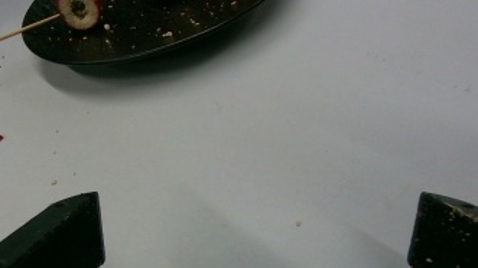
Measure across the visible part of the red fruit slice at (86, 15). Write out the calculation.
Real size ≈ 2.6 cm
Opposite edges: (61, 15), (100, 15)
Size in pixels = 100 − 61 = 39 px
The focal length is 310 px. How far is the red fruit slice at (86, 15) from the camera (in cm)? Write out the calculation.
Distance from the camera = focal length × real size / size in pixels = 310 × 2.6 / 39 = 20.7 cm
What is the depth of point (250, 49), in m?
0.196
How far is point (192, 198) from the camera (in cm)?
14.0
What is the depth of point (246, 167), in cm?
14.3
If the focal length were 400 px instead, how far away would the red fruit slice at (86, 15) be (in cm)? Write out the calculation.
Distance from the camera = focal length × real size / size in pixels = 400 × 2.6 / 39 = 26.7 cm
